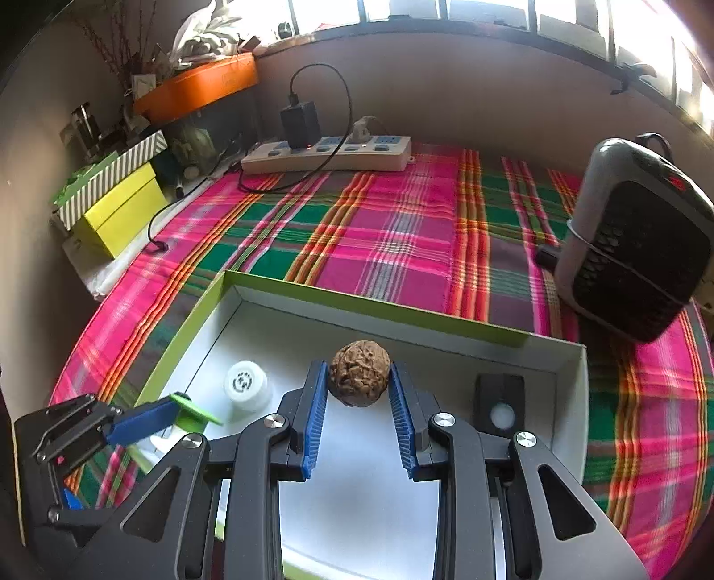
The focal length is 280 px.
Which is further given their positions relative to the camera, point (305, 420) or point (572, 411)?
point (572, 411)

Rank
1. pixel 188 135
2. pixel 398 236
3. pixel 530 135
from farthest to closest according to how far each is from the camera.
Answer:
pixel 188 135 > pixel 530 135 > pixel 398 236

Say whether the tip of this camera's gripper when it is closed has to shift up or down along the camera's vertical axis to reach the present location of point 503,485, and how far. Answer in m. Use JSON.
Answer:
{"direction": "down", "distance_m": 0.020}

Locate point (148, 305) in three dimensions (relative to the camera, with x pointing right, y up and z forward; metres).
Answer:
(-0.217, -0.006, 0.230)

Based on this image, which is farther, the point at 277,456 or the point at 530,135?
the point at 530,135

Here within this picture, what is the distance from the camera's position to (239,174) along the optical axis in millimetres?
399

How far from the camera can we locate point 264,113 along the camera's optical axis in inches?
18.06

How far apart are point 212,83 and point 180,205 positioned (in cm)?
22.4

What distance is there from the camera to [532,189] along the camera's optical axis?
0.273m

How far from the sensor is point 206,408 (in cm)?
15.4

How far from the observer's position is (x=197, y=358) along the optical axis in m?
0.171

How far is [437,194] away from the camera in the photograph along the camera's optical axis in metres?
0.275

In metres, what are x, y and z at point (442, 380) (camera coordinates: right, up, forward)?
(0.051, -0.047, 0.149)

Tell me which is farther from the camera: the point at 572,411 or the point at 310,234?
the point at 310,234

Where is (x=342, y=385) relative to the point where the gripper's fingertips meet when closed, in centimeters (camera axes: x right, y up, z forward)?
(-0.6, 0.1, -2.0)

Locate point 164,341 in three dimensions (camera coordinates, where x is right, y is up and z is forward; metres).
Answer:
(-0.167, -0.037, 0.197)

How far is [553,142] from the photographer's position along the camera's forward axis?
0.961 feet

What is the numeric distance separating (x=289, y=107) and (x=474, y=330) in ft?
1.220

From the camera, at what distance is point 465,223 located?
9.39 inches

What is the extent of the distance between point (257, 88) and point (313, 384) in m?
0.596

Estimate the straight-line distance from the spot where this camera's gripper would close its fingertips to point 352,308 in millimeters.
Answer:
45

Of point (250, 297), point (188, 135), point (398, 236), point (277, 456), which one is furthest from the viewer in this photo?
point (188, 135)

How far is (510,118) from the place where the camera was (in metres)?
0.304

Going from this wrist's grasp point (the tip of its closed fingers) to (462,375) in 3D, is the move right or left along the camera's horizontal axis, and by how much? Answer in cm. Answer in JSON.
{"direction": "right", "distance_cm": 6.2}

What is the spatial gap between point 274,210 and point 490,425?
0.953ft

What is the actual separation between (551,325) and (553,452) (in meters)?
0.091

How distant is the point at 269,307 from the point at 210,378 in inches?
2.73
